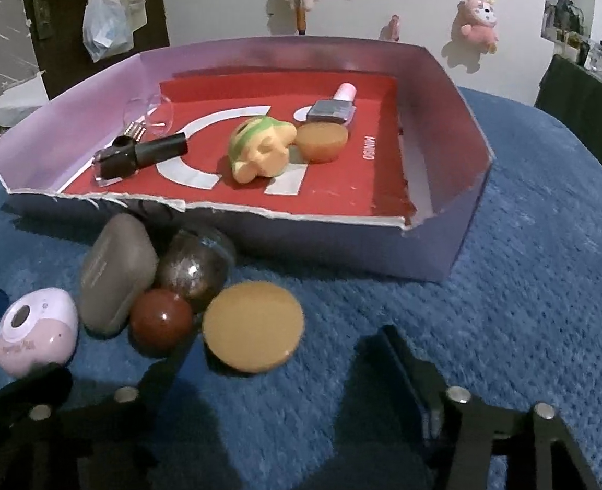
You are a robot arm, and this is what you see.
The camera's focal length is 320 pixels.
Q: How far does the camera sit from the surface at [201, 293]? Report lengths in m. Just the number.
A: 0.127
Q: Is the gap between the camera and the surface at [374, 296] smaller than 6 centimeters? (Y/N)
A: N
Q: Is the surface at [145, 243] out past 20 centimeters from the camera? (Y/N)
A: N
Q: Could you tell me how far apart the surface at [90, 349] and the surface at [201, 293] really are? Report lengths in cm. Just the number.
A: 6.4
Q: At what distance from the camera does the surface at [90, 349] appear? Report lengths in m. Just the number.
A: 0.121
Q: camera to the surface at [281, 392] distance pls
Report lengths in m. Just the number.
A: 0.112
